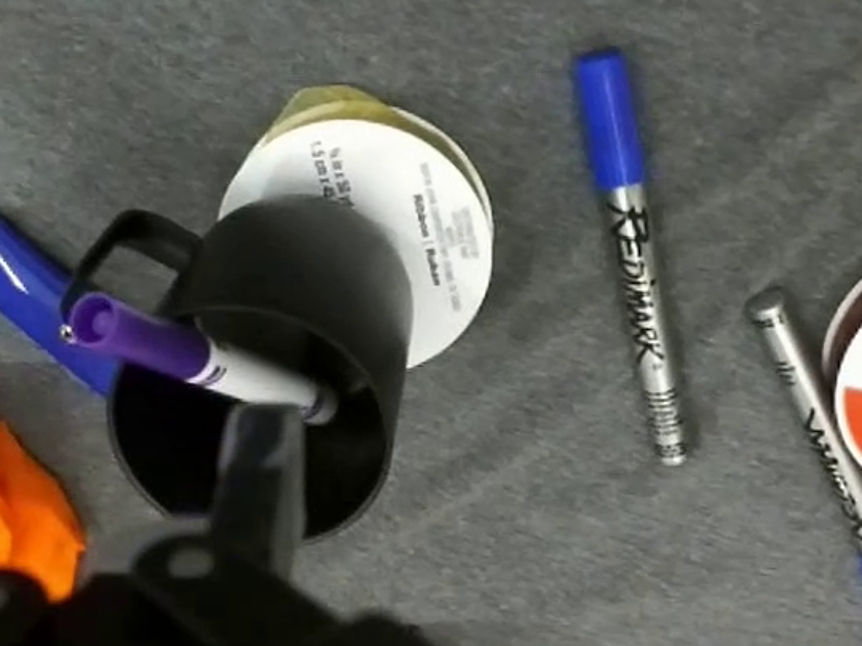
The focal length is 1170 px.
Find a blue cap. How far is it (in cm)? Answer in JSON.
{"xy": [601, 66], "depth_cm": 39.8}
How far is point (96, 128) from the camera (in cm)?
43.4
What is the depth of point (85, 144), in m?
0.44
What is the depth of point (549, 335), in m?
0.46
